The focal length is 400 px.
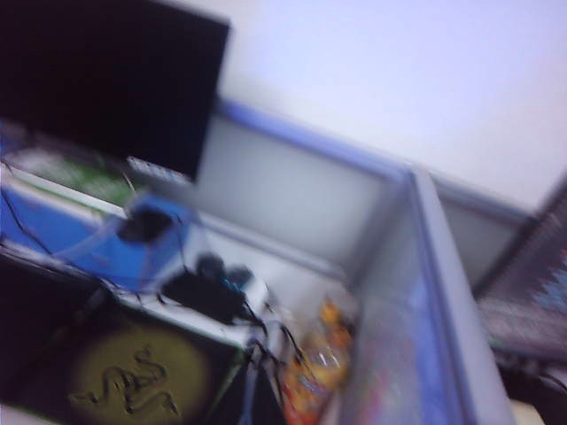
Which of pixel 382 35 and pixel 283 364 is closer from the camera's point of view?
pixel 382 35

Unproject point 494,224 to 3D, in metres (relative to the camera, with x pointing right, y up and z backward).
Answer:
(0.407, -0.026, -0.798)

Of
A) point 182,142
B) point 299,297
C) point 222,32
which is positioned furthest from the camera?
point 299,297

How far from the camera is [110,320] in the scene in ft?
2.35

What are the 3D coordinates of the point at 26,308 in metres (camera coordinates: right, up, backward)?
(-0.428, -0.159, -0.660)

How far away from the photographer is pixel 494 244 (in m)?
0.82

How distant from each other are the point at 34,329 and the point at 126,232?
20.8cm

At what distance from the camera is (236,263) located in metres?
0.94

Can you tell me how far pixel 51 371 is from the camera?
0.60 m

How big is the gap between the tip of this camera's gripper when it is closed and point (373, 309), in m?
0.62

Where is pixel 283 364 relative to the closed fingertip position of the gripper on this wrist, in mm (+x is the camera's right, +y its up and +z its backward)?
(-2, -275, -726)

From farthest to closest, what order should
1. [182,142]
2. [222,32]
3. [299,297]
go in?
[299,297] > [182,142] > [222,32]

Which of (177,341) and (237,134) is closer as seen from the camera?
(177,341)

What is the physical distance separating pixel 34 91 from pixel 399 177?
735 mm

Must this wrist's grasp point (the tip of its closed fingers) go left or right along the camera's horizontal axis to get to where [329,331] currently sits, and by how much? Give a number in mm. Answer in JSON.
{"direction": "right", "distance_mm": 76}

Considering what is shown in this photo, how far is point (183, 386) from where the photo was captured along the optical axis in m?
0.65

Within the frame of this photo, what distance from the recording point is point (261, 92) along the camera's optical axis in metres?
0.79

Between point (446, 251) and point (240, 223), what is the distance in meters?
0.53

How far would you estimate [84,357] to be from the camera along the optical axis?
64.1cm

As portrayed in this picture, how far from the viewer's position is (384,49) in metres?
0.71

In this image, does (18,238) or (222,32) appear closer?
(222,32)

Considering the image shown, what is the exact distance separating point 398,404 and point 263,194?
543 mm

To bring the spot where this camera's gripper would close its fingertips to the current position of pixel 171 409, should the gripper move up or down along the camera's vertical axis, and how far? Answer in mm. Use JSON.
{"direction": "down", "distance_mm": 261}

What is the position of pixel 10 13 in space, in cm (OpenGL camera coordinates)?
(-51.8, 36.8, -74.3)

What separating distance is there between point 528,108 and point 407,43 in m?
0.24

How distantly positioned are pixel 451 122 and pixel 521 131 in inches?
4.71

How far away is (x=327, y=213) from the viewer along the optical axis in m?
0.88
